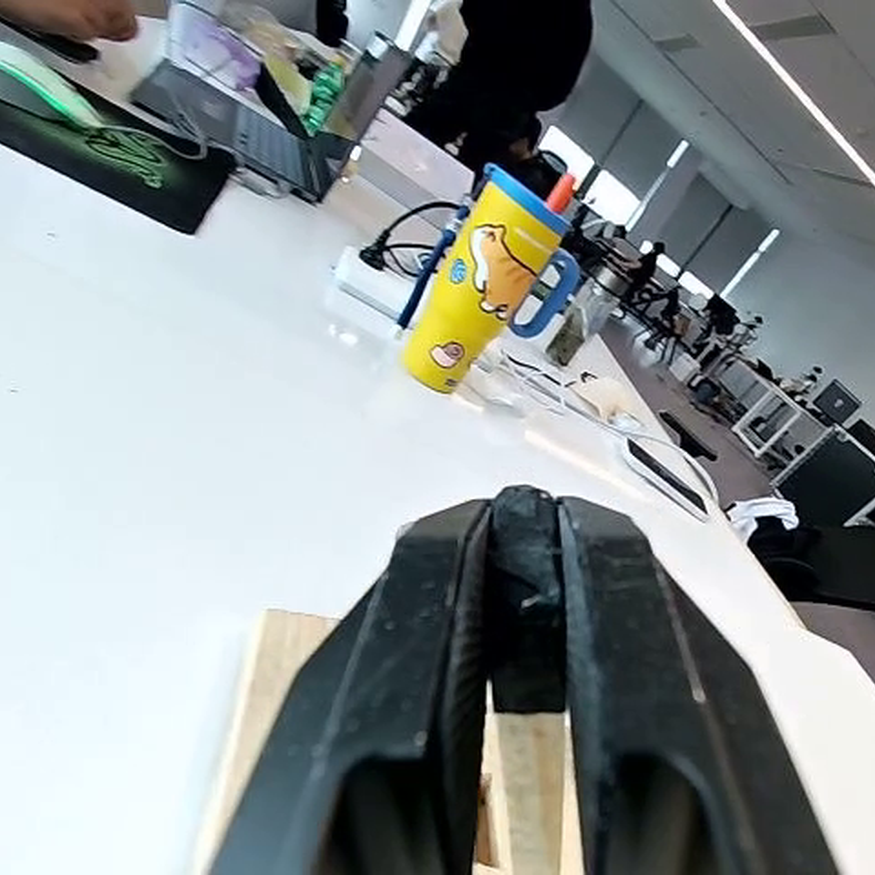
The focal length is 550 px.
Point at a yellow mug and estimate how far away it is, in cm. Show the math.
Position in the image: (509, 237)
Opposite edges: (451, 391), (543, 203)
Span in the image = sqrt((543 - 451)^2 + (391 - 203)^2) = 209 px
Real span ≈ 20.4 cm
Distance = focal length * real span / span in the image = 550 * 20.4 / 209 = 53.7 cm
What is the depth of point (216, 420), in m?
0.342
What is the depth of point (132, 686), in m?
0.205
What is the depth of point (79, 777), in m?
0.176
